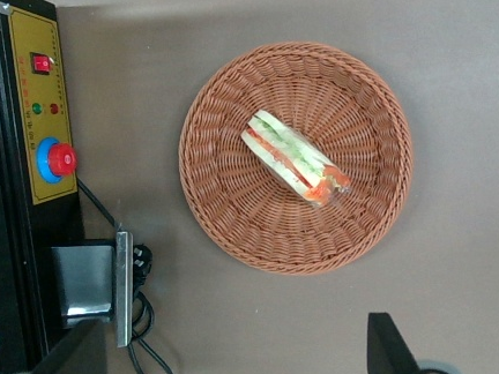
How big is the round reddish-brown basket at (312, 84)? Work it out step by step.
Real size ~ 29.1 cm
Edge pixels: (179, 158), (411, 158)
Size in pixels = 411 - 179 = 232 px
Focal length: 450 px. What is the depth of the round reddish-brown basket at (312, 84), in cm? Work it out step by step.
Distance = focal length * real size / size in pixels = 450 * 29.1 / 232 = 56.4 cm
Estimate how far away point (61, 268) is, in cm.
57.0
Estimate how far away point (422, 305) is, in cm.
63.3
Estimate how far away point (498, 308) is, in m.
0.629
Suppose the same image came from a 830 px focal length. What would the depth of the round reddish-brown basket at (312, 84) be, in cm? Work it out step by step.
Distance = focal length * real size / size in pixels = 830 * 29.1 / 232 = 104.1 cm
